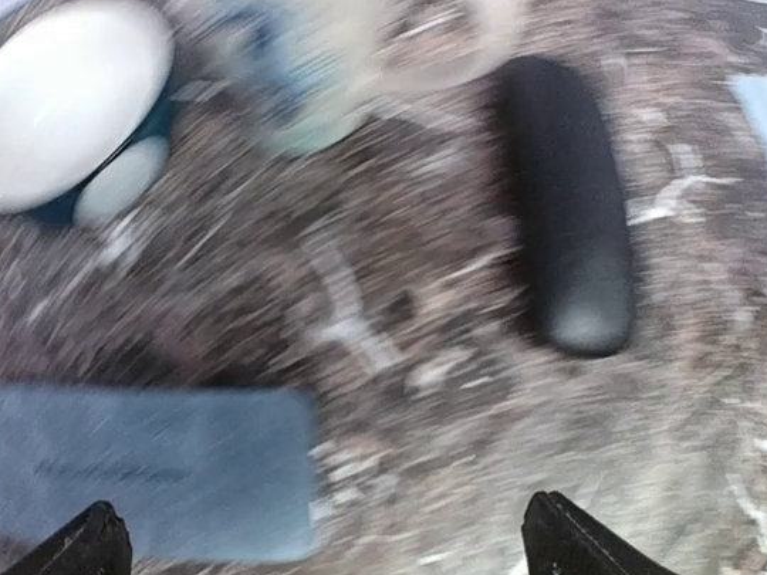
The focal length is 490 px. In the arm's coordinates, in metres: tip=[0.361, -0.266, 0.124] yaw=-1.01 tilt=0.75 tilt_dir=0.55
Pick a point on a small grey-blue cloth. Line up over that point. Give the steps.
Small grey-blue cloth: pixel (205, 470)
Where the gripper would land: (324, 483)
Gap right in the image ≈ -0.044 m
Gap up in the image ≈ 0.007 m
Image right, in the arm's axes = (cos(yaw), sin(yaw)) = (cos(-1.01), sin(-1.01)) = (0.532, -0.847)
Image up, in the arm's axes = (-sin(yaw), cos(yaw)) = (0.847, 0.532)
Move = gap right · image right + gap up · image up = -0.044 · (0.532, -0.847) + 0.007 · (0.847, 0.532) = (-0.017, 0.041) m
Target = tip + move = (0.361, -0.266) + (-0.017, 0.041) = (0.344, -0.225) m
Length of the move = √((-0.017)² + 0.041²) = 0.044 m
Lined up already (within 0.02 m)? 0.044 ≥ 0.02, so no
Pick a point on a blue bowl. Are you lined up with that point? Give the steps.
Blue bowl: pixel (63, 137)
Where the gripper would land: (324, 483)
Gap right in the image ≈ -0.108 m
Gap up in the image ≈ 0.135 m
Image right, in the arm's axes = (cos(yaw), sin(yaw)) = (cos(-1.01), sin(-1.01)) = (0.532, -0.847)
Image up, in the arm's axes = (-sin(yaw), cos(yaw)) = (0.847, 0.532)
Move = gap right · image right + gap up · image up = -0.108 · (0.532, -0.847) + 0.135 · (0.847, 0.532) = (0.057, 0.163) m
Target = tip + move = (0.361, -0.266) + (0.057, 0.163) = (0.418, -0.103) m
Length of the move = √(0.057² + 0.163²) = 0.173 m
Lined up (within 0.02 m)? 0.173 ≥ 0.02, so no
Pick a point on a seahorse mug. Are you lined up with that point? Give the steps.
Seahorse mug: pixel (283, 4)
Where the gripper would land: (324, 483)
Gap right in the image ≈ -0.011 m
Gap up in the image ≈ 0.146 m
Image right, in the arm's axes = (cos(yaw), sin(yaw)) = (cos(-1.01), sin(-1.01)) = (0.532, -0.847)
Image up, in the arm's axes = (-sin(yaw), cos(yaw)) = (0.847, 0.532)
Move = gap right · image right + gap up · image up = -0.011 · (0.532, -0.847) + 0.146 · (0.847, 0.532) = (0.118, 0.087) m
Target = tip + move = (0.361, -0.266) + (0.118, 0.087) = (0.479, -0.179) m
Length of the move = √(0.118² + 0.087²) = 0.147 m
Lined up (within 0.02 m)? 0.147 ≥ 0.02, so no
